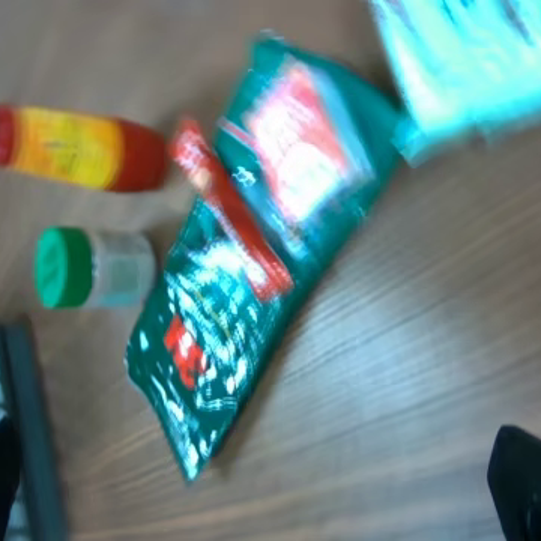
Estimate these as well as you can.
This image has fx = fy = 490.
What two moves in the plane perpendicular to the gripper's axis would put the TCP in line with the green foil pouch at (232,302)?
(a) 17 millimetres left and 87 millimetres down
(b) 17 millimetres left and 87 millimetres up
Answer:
a
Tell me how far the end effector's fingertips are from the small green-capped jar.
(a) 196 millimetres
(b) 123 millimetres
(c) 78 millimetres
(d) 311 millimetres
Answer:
d
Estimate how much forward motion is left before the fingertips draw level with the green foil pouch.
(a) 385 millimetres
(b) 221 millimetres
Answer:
b
